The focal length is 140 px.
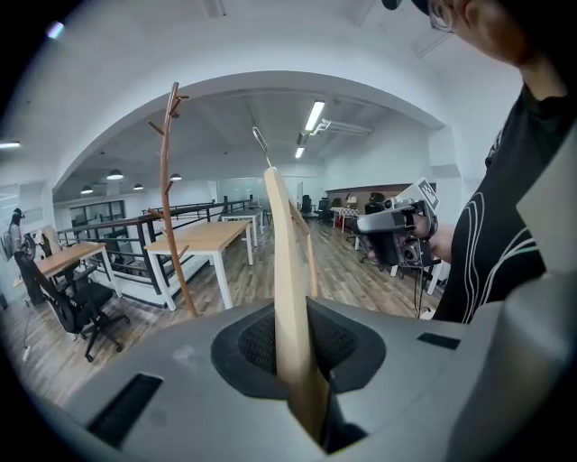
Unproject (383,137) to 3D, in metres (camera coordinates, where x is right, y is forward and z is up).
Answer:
(1.945, 2.183, 1.941)

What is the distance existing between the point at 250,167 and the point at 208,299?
527.7 centimetres

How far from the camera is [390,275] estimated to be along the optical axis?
1689 mm

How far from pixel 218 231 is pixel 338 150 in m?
4.821

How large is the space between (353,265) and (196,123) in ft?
16.903

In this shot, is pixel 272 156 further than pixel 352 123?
Yes

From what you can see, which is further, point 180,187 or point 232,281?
point 180,187

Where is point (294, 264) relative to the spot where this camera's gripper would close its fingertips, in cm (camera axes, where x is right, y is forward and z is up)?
(-0.5, -0.7, 2.7)

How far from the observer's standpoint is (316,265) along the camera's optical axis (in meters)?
2.143

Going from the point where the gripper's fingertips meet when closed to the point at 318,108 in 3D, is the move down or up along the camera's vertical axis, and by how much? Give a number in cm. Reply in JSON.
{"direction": "up", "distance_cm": 233.1}

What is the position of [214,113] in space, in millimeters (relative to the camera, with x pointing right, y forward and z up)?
(-1953, 2570, 3011)

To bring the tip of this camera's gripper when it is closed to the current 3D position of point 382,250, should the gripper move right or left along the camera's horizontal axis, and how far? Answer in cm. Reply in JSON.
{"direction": "right", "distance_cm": 14.0}

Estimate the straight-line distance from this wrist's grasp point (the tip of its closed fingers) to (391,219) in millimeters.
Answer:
155

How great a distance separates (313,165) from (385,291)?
5606 millimetres

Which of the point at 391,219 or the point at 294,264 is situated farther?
the point at 391,219

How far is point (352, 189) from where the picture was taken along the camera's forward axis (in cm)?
388.5

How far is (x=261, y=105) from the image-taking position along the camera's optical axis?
254.5 cm

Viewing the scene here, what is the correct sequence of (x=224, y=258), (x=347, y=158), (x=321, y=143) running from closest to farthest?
(x=224, y=258) → (x=347, y=158) → (x=321, y=143)

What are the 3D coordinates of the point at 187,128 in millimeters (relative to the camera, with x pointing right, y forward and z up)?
(-3068, 2894, 3035)

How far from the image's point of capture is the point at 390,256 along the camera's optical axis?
0.629 feet

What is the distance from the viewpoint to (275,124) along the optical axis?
11.526ft

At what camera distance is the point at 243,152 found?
16.549 feet

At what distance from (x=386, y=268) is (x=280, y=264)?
95.61 inches

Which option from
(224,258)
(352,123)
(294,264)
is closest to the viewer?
(294,264)

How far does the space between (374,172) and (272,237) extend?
3034mm

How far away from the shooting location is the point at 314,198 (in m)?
6.105

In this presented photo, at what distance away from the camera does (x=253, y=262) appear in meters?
2.308
